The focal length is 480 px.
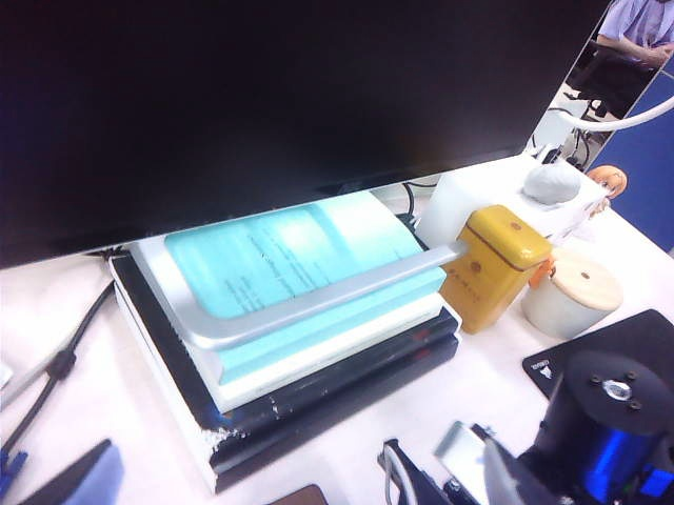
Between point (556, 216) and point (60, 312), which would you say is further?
point (556, 216)

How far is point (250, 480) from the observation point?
1.262 ft

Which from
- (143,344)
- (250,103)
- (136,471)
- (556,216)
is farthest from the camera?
(556,216)

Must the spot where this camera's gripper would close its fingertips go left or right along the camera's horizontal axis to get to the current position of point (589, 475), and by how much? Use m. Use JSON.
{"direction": "right", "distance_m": 0.157}

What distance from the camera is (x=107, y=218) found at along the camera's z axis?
0.887 feet

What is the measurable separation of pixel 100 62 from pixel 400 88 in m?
0.20

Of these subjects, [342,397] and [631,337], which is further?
[631,337]

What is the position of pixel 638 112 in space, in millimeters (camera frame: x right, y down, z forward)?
(1561, -758, 2562)

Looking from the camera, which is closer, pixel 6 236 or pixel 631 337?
pixel 6 236

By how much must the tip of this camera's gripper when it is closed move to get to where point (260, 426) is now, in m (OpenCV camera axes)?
(-0.057, 0.097, 0.278)

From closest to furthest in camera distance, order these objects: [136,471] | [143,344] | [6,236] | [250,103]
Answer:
[6,236]
[250,103]
[136,471]
[143,344]

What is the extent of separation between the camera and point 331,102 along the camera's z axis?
31.4 centimetres

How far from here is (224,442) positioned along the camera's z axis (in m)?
0.35

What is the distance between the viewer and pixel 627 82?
120.21 inches

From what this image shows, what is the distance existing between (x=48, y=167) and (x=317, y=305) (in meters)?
0.22

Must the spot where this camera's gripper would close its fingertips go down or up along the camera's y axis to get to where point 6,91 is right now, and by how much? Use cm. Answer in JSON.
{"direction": "up", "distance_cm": 10.5}

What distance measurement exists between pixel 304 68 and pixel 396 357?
0.29 metres

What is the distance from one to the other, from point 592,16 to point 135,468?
551 millimetres

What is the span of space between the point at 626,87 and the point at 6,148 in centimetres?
359.5

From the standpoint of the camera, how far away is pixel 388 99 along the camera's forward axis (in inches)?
13.73

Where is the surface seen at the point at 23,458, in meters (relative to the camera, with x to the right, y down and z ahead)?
(-0.230, 0.146, 0.341)

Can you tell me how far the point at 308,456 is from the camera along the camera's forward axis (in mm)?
412

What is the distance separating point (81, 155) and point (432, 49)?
23.8cm

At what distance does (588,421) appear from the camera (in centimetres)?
27.6

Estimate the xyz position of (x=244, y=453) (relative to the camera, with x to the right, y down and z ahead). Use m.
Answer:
(-0.078, 0.154, 0.369)

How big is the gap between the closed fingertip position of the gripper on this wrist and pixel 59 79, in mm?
194

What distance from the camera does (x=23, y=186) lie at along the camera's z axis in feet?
0.75
